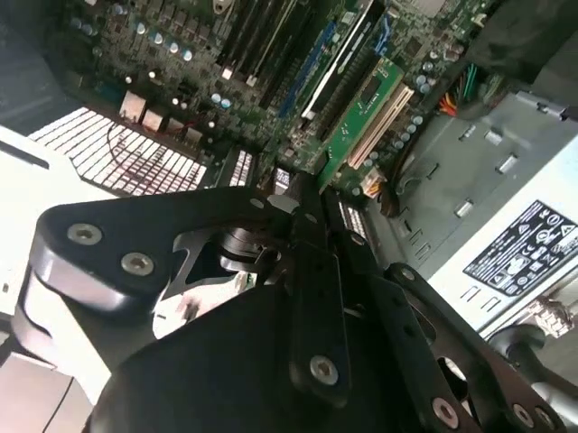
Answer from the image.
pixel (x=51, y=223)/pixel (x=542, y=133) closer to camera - Pixel (x=51, y=223)
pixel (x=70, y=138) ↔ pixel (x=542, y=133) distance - 309 mm
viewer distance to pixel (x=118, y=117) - 304 mm
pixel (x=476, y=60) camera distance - 262 mm
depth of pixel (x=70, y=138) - 252 mm
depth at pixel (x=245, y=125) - 339 mm
